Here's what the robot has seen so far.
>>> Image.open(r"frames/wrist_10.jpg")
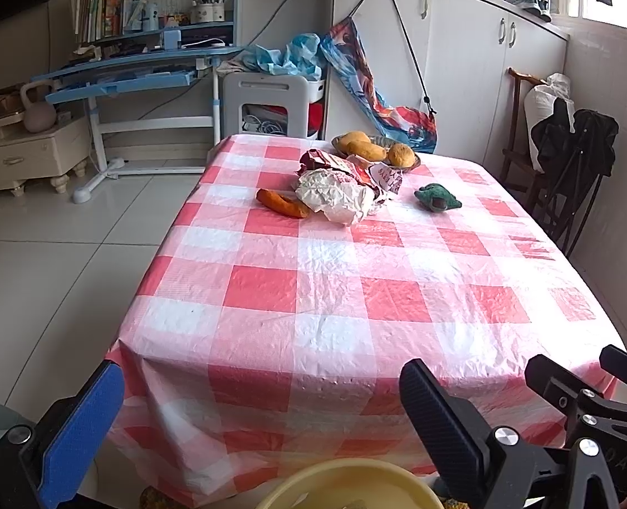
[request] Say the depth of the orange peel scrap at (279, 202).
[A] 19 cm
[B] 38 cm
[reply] B
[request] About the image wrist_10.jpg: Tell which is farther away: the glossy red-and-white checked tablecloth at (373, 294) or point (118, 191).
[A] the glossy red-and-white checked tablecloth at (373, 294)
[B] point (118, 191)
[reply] B
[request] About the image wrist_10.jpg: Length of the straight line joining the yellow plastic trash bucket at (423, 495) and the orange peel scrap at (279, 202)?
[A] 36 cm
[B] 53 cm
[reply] A
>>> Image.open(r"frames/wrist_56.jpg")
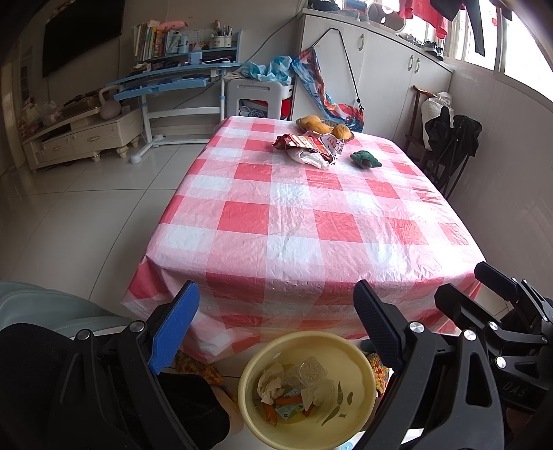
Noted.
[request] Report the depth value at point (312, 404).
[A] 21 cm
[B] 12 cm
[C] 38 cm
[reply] C
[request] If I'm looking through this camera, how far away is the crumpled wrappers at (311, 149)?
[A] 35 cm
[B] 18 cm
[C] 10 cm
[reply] A
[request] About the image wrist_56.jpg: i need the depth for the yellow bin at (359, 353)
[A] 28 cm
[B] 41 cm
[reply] A
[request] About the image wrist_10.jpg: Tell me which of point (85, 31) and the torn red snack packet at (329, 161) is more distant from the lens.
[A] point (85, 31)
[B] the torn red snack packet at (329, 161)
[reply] A
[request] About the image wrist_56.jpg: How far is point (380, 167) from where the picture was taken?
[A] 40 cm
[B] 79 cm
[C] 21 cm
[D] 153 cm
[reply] A
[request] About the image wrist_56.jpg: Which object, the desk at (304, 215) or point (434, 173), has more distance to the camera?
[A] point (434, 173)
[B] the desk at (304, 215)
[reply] A
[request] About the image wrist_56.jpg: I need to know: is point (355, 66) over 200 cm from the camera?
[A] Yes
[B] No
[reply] B
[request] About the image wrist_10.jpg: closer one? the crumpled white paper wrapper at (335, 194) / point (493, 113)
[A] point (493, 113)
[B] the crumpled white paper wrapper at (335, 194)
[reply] B
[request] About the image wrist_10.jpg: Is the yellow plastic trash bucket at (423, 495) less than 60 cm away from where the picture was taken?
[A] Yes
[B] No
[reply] A
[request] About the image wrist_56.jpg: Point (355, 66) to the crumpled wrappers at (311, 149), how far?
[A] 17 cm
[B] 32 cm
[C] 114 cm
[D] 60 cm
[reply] C
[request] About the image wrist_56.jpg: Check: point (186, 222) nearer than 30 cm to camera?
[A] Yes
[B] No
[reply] A
